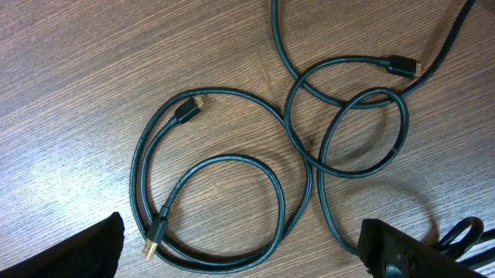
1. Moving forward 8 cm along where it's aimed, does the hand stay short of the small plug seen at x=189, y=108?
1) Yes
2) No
1
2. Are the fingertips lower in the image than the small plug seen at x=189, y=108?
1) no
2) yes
2
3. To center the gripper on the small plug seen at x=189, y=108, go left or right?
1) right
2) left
2
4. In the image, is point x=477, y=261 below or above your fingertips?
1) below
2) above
1
